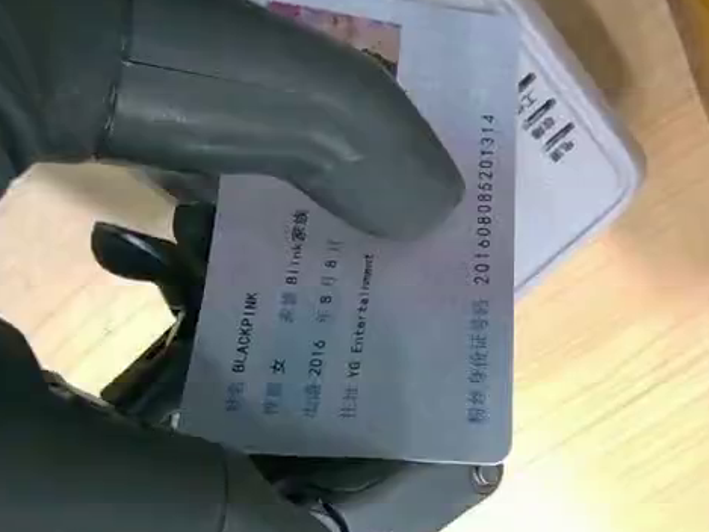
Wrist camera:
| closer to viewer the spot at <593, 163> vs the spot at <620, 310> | the spot at <593, 163> |
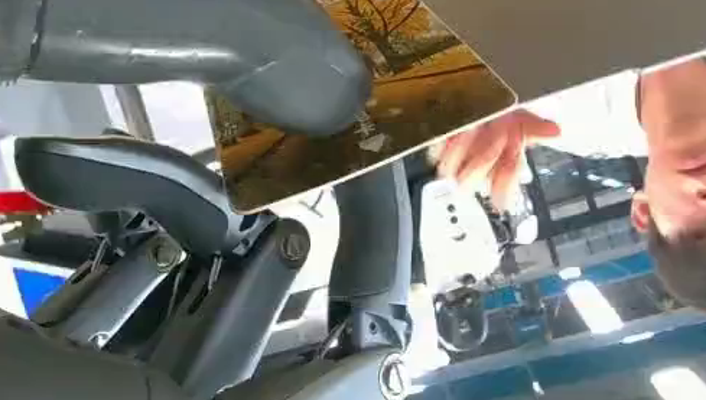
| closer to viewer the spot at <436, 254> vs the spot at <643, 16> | the spot at <643, 16> |
